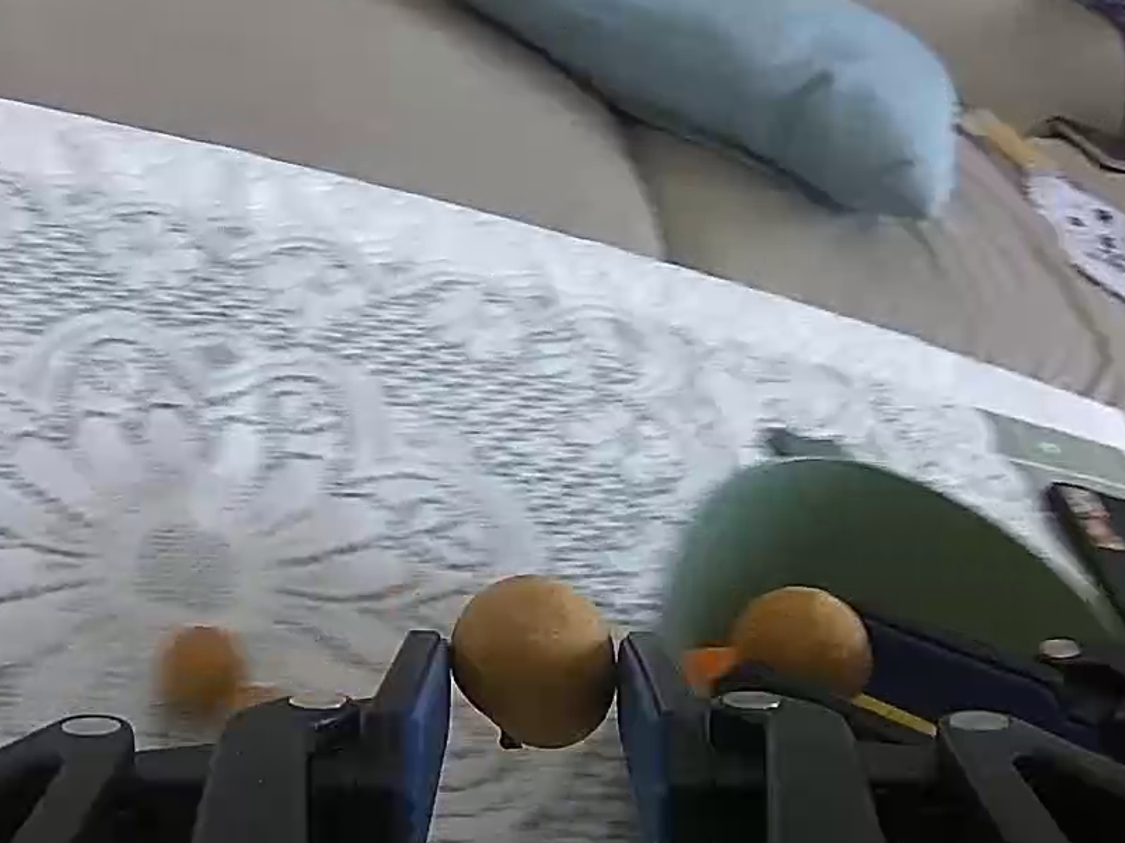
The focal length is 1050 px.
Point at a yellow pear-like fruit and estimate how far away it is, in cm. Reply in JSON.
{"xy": [535, 665], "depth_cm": 14.6}
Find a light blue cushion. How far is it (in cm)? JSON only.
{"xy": [706, 39], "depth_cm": 73.6}
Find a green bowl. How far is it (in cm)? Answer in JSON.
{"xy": [862, 534], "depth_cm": 34.3}
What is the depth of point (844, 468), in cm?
33.3
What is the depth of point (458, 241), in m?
0.527
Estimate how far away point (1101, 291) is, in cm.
94.3
